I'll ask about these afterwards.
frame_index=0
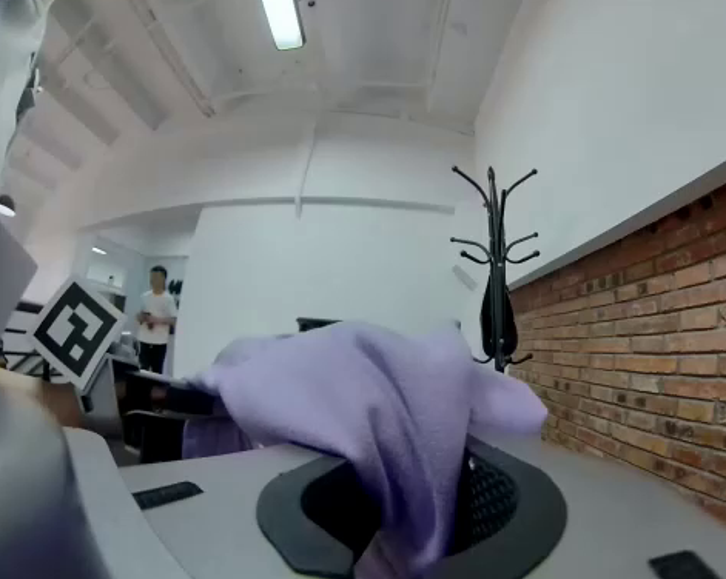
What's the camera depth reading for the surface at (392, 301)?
160.5 cm

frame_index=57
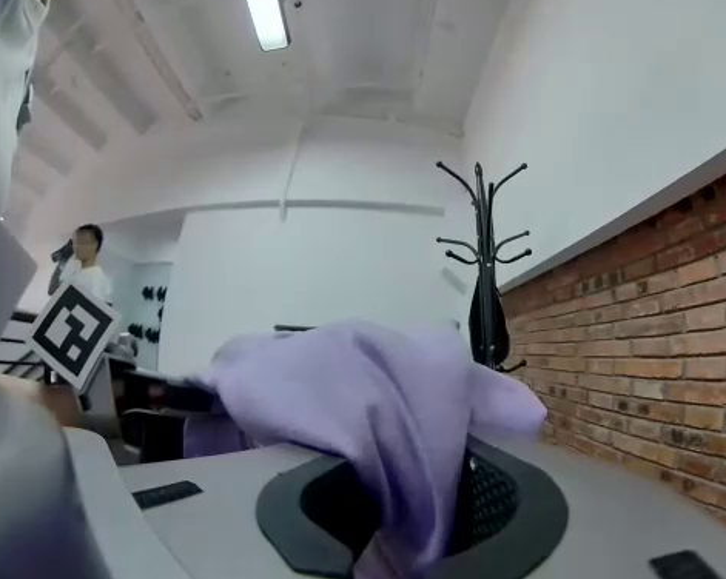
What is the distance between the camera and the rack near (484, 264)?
62.1 cm

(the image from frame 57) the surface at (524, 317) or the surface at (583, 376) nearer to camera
The surface at (583, 376)

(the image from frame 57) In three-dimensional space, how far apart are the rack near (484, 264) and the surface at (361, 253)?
111.7 cm

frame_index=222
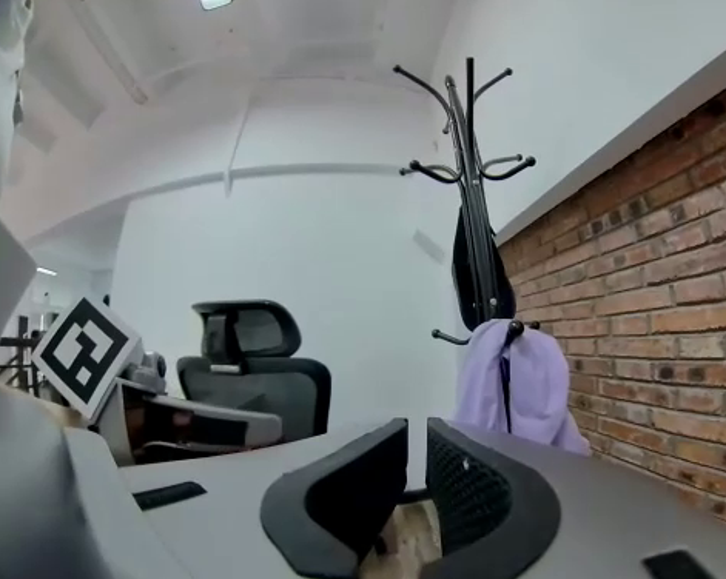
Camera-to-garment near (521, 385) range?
23.6 cm

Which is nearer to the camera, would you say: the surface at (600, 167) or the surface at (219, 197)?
The surface at (600, 167)

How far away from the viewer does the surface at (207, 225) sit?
141.2 cm

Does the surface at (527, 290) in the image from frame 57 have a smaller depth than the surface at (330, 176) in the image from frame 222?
Yes

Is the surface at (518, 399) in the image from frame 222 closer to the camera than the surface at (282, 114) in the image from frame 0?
Yes

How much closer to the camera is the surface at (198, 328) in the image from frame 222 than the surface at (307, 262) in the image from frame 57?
39.1 cm

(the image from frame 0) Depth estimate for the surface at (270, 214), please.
186.7 cm

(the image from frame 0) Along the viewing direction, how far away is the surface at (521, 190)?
96.5 cm

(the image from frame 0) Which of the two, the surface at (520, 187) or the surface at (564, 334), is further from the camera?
The surface at (520, 187)

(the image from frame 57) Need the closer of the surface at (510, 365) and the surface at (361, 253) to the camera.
The surface at (510, 365)

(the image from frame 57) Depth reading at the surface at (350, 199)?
172.4 cm

